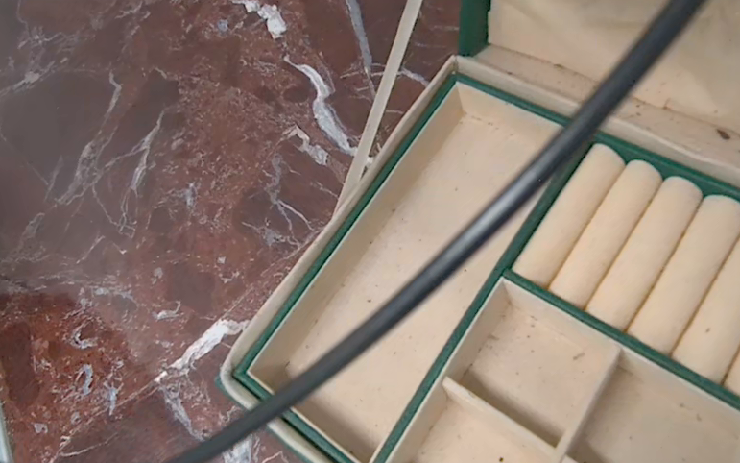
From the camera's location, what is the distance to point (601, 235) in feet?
0.79

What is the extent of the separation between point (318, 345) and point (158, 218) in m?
0.16

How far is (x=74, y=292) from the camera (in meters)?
0.37

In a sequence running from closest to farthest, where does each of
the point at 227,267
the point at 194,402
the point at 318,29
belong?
the point at 194,402
the point at 227,267
the point at 318,29

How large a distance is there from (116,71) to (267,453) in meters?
0.28

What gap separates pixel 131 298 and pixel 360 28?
0.20 metres

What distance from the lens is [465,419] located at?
236 mm

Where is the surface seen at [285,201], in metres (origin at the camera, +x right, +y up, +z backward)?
(-0.047, 0.015, -0.357)

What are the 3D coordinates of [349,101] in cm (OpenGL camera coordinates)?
(-1.2, 7.0, -37.8)

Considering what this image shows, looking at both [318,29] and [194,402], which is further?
[318,29]

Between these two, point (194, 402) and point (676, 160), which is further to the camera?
point (194, 402)

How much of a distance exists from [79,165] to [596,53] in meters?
0.32

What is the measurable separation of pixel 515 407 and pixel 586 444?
27 millimetres

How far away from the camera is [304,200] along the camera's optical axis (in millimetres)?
354

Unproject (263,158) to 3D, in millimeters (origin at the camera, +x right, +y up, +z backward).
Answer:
(-61, 38, -375)

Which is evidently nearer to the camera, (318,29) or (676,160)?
(676,160)

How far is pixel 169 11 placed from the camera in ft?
1.51

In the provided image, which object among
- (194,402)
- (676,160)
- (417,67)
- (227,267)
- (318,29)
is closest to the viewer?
(676,160)

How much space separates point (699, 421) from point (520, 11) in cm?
17.0

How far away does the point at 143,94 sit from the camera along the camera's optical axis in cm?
42.8

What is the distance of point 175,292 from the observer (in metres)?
0.35

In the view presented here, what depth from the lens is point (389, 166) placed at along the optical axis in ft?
0.91

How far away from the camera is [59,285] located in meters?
0.37
